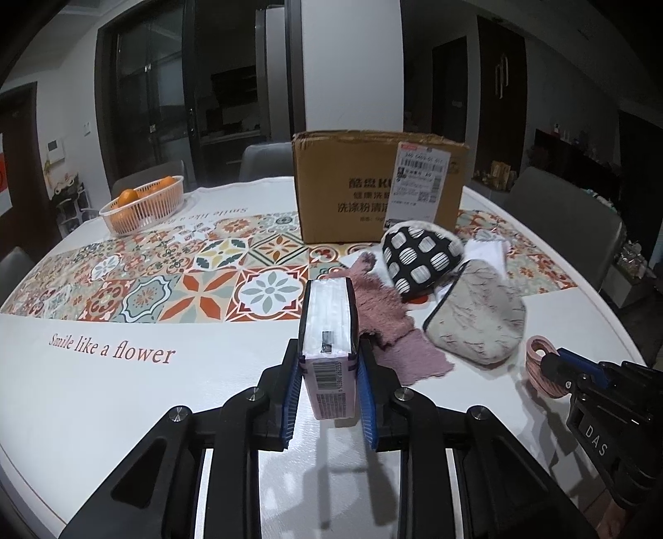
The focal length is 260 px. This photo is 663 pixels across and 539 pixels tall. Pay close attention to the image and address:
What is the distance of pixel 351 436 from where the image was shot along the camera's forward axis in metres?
0.153

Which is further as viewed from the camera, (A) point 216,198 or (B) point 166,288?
(A) point 216,198

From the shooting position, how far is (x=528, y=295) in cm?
25.9

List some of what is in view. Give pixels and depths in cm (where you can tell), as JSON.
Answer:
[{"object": "round white table", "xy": [104, 394]}, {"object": "pink tissue pack", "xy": [330, 319], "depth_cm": 11.3}, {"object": "open cardboard box", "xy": [373, 195], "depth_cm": 31.6}]

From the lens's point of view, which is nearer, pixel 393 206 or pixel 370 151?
pixel 370 151

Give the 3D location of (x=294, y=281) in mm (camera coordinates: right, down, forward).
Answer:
(-39, -1, 297)

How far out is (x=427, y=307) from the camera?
253 mm

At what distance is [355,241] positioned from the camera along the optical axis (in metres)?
0.362

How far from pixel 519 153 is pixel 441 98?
127.2cm

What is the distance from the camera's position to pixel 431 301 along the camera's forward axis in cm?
25.9

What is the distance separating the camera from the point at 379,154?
0.281m

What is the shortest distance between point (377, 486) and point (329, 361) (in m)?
0.106

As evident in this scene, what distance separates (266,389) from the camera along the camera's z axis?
8.1 cm

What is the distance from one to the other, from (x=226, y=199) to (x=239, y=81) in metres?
3.397

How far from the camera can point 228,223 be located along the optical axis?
0.453 m

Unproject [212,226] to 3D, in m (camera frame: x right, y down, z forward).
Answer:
(-0.223, -0.107, 0.449)

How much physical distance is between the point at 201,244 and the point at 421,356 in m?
0.372

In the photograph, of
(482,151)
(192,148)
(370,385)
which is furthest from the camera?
(482,151)
